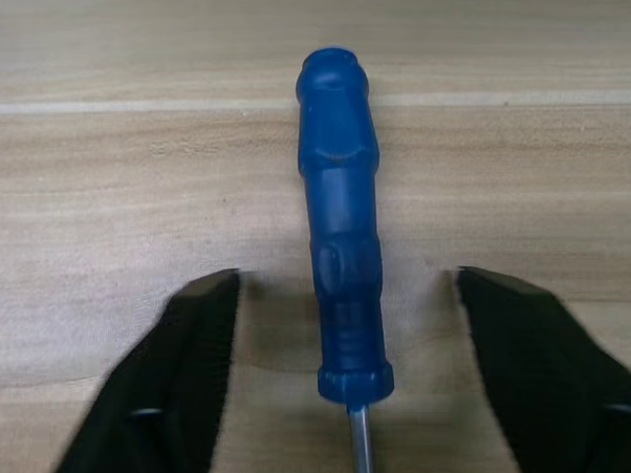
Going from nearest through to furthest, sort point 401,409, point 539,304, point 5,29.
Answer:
point 539,304 < point 401,409 < point 5,29

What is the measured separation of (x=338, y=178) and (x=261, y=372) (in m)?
0.054

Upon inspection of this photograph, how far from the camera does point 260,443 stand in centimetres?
10.5

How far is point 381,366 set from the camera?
0.096 metres

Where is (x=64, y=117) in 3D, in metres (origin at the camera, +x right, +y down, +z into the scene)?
(-0.075, -0.035, 0.123)

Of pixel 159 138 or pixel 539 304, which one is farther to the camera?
pixel 159 138

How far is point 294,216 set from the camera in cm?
11.5

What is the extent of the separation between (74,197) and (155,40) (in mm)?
54

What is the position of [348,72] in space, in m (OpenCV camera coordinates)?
(0.008, -0.042, 0.105)

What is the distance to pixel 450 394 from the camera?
0.350 ft

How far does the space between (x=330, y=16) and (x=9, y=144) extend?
10.4 centimetres

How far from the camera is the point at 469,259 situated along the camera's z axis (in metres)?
0.114

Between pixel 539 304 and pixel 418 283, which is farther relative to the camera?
pixel 418 283

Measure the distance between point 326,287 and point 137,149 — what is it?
7.0 centimetres

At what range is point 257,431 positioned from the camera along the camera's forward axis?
0.345ft

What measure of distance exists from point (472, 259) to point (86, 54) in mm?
131

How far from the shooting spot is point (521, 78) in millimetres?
123

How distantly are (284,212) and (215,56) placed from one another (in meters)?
0.054

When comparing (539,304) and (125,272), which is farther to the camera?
(125,272)

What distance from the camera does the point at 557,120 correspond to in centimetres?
12.1

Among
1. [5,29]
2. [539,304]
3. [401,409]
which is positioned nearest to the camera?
[539,304]

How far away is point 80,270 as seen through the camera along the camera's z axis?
0.372 feet

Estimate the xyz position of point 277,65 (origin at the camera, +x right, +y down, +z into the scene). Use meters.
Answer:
(-0.012, -0.051, 0.124)
